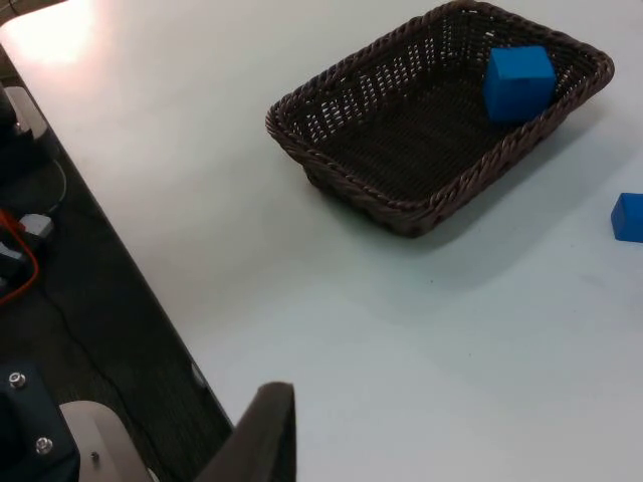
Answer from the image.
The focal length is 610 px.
Operator: Given the spot at (158, 92) and the basket seen at (341, 190), return the one closer to the camera.
Robot: The basket seen at (341, 190) is nearer the lens.
Operator: The spot at (274, 18) — depth (inches)?
Robot: I'd estimate 31.1 inches.
Operator: I want the one farther from the camera, the spot at (462, 196) or the spot at (86, 346).
Robot: My answer is the spot at (86, 346).
